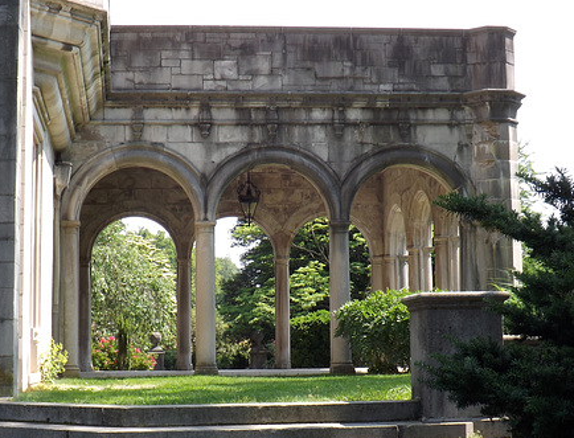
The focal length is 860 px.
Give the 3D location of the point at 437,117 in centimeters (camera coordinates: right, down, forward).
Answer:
(237, -161, 1387)

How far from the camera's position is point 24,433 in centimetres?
647

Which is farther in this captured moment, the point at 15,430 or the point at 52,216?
the point at 52,216

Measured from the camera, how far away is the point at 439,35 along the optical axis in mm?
14028

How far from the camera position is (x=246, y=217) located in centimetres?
1653

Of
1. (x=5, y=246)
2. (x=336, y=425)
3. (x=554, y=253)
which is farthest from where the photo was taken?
(x=5, y=246)

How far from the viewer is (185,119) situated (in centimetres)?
1334

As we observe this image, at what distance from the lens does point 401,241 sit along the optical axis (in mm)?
17841

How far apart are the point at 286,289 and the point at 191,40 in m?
6.07

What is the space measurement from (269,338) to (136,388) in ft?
66.5

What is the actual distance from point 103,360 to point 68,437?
13.3 m

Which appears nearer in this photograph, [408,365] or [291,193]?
[408,365]

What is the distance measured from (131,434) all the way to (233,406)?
832 mm

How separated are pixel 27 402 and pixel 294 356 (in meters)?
15.3

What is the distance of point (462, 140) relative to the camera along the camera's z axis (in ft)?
45.8

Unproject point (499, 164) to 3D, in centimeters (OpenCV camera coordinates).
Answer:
(332, -85, 1376)

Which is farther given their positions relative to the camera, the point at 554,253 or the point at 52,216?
the point at 52,216

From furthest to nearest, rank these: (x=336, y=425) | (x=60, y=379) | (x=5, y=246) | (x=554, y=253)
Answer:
1. (x=60, y=379)
2. (x=5, y=246)
3. (x=336, y=425)
4. (x=554, y=253)

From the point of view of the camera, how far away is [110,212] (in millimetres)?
17154

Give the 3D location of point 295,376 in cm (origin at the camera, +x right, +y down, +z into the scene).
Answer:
(13, 243, 1328)

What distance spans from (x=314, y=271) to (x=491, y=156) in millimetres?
13451

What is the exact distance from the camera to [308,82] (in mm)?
13675

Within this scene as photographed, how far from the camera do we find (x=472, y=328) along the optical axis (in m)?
6.86
